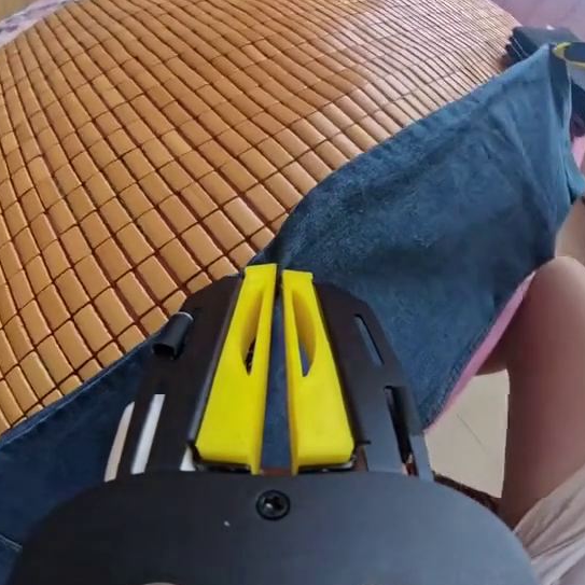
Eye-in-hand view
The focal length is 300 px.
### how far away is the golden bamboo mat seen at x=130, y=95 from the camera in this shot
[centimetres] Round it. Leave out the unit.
32

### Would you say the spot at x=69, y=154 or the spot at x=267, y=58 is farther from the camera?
spot at x=267, y=58

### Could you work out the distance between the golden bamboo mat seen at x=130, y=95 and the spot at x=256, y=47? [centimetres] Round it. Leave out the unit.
21

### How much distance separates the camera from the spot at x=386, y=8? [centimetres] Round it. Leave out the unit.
47

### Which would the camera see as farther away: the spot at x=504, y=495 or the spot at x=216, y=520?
spot at x=504, y=495

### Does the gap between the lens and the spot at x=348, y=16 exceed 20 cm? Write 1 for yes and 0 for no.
1

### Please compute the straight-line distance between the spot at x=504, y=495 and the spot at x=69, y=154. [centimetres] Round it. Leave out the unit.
75

